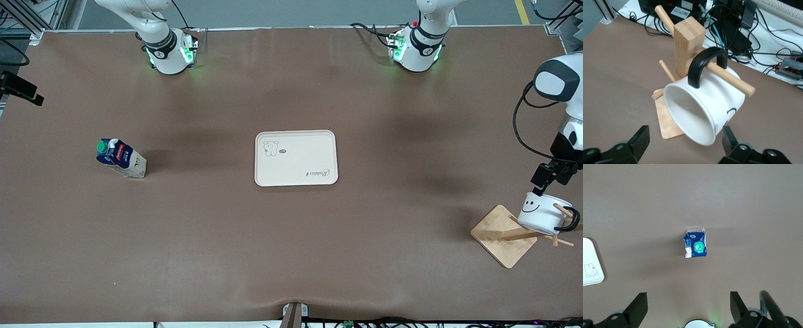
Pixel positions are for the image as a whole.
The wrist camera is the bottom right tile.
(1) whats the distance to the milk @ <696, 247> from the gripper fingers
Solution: 27 cm
